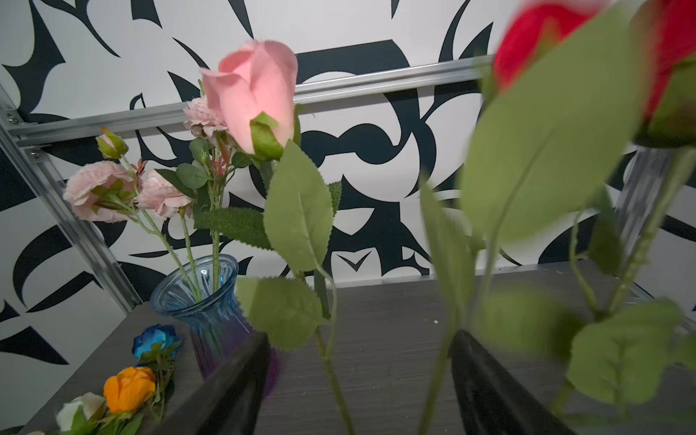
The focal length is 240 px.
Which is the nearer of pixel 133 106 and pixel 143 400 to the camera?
pixel 143 400

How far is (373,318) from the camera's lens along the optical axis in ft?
1.652

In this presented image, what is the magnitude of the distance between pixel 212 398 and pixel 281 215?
0.080m

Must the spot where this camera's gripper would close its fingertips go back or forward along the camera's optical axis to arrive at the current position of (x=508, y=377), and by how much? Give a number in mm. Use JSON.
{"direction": "back", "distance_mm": 25}

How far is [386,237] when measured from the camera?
56.6cm

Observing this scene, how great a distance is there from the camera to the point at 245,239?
136 mm

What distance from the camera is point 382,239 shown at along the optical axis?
56.8 centimetres

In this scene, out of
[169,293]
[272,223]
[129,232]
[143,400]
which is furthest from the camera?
[129,232]

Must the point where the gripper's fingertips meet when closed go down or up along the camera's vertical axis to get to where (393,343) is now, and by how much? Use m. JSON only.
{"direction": "down", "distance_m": 0.182}

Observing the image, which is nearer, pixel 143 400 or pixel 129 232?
pixel 143 400

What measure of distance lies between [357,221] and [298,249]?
41.7cm

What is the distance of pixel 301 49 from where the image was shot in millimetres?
410

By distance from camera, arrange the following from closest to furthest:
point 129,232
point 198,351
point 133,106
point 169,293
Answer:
point 169,293 < point 198,351 < point 133,106 < point 129,232

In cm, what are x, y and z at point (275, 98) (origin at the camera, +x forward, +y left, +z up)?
(13.6, 4.5, 5.9)

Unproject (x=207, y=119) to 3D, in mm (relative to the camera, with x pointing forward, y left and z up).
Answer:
(308, 187, 107)

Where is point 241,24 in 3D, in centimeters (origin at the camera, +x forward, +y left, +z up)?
(39.5, 18.6, 28.3)

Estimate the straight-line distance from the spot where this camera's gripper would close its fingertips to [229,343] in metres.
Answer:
0.320

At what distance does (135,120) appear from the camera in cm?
43.3

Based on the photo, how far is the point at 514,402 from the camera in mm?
61

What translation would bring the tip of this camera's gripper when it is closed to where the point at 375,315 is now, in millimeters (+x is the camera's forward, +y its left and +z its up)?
(415, -42, -157)

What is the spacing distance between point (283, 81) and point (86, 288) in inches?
29.34

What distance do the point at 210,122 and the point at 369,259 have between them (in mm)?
419

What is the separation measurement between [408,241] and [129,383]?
558mm

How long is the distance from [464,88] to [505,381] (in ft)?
1.545

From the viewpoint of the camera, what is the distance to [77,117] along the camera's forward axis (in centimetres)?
45.4

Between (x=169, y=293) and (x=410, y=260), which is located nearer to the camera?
(x=169, y=293)

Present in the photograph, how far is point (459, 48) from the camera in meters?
0.412
